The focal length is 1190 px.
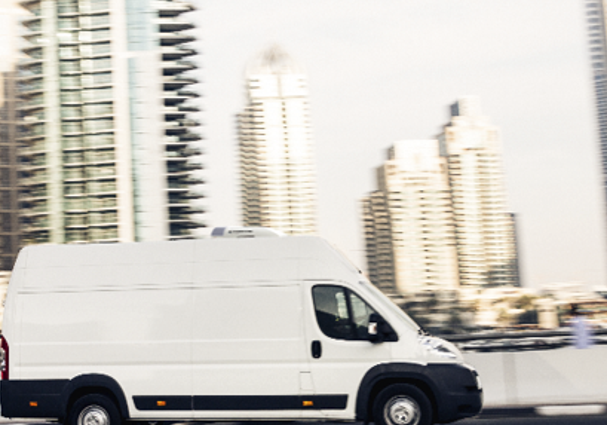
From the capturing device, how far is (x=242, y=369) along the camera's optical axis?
44.2ft

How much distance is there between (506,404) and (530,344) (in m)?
3.93

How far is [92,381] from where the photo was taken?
13.6 metres

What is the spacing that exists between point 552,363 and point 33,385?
8420 mm

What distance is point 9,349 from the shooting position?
13.8m

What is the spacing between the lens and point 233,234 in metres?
14.3

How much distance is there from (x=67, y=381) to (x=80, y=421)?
48 centimetres

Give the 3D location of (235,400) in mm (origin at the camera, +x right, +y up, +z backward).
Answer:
(-775, -2096, -13415)

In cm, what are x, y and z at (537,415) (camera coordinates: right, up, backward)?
(314, -273, -1670)

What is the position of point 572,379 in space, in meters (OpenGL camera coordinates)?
(4.00, -2.49, -18.56)

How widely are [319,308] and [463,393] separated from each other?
180 centimetres

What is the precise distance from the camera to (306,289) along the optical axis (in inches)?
534

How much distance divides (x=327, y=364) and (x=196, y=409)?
1.56m

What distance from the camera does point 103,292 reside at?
13.9m

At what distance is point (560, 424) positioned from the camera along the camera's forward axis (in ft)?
49.1

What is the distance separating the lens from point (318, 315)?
44.1ft

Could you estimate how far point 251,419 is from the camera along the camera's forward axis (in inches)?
529
